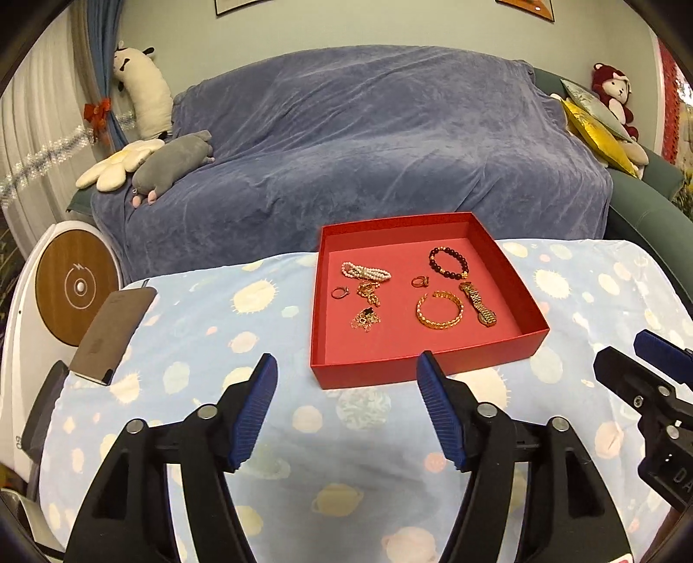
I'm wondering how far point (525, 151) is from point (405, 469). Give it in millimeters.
My estimate is 1086 millimeters.
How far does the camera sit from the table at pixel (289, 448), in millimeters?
Around 216 millimeters.
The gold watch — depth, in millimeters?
I'd say 308 millimeters.
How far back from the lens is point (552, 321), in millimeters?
About 274 millimeters from the camera.
